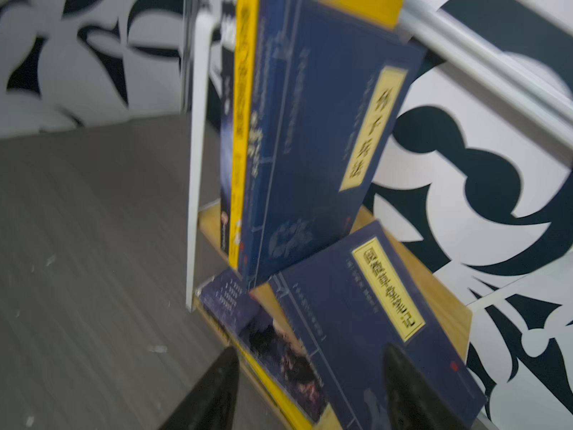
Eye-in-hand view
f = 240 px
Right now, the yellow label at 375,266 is 17 centimeters from the gripper tips.
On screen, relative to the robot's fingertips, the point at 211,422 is lower.
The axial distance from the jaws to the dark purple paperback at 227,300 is 17 centimeters.
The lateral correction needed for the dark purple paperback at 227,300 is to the left.
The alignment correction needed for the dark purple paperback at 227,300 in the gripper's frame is 12 centimeters to the left and 14 centimeters down.
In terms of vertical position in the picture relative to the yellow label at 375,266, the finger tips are further down.
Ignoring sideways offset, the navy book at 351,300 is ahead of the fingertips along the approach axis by 11 centimeters.
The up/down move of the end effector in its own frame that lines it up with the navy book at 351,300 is 8 centimeters down.
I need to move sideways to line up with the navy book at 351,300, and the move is 3 centimeters to the right.
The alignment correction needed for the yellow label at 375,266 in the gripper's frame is 6 centimeters to the right and 7 centimeters down.
